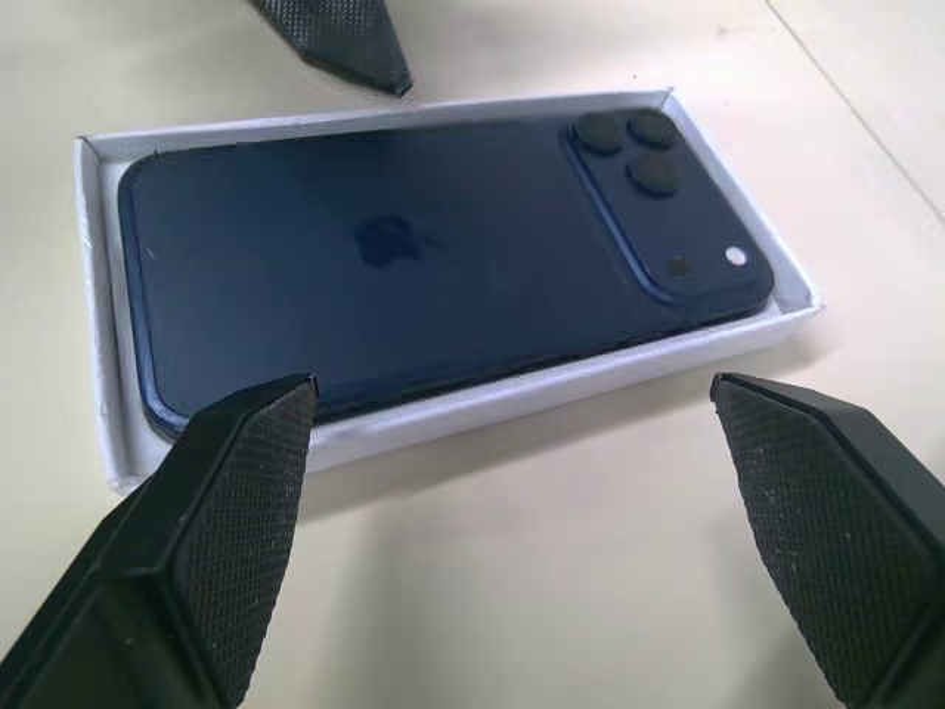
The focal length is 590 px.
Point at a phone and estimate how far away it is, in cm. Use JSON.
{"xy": [421, 262], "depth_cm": 13.2}
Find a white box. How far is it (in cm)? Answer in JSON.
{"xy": [133, 449], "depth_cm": 11.8}
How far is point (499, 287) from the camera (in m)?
0.134
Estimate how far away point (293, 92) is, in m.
0.186
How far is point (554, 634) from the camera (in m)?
0.117
